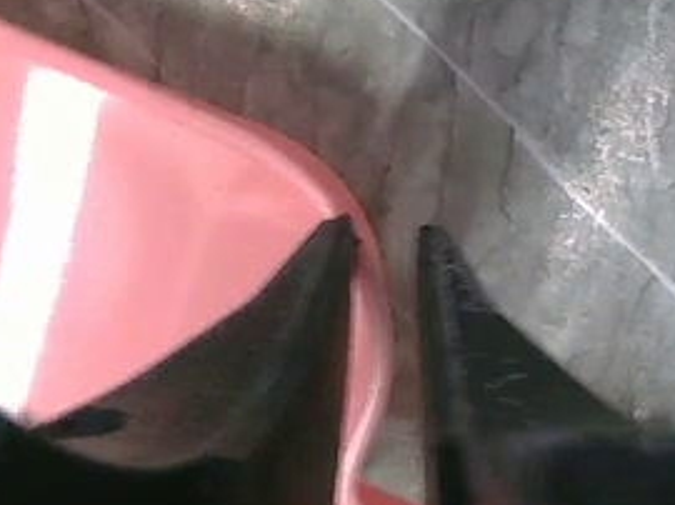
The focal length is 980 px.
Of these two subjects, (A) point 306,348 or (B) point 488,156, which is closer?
(A) point 306,348

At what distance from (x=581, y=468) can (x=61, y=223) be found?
6.34 inches

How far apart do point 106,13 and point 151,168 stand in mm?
29

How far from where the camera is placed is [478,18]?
0.17 m

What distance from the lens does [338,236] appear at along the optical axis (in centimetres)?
14.4

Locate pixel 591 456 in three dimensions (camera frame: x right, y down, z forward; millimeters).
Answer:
(10, 8, 39)

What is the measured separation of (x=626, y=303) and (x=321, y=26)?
0.257ft

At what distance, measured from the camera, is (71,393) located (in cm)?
20.8

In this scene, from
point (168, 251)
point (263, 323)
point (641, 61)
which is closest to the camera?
point (263, 323)

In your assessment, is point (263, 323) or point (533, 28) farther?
point (533, 28)

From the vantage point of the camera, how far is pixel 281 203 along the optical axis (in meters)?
0.18

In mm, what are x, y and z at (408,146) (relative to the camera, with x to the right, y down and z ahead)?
(13, -19, 178)

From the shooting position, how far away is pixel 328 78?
0.17m

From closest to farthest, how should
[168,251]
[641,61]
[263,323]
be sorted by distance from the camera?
1. [263,323]
2. [641,61]
3. [168,251]

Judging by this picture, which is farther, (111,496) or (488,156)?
(488,156)

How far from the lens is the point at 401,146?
178mm

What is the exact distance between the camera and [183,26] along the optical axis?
0.17 m

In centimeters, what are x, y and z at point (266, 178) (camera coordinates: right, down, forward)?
(-1.3, -1.3, 17.8)

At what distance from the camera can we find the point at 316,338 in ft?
0.37

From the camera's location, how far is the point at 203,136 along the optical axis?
0.18 meters

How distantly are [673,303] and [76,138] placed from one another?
0.379 ft

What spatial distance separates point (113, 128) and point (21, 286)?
0.130ft
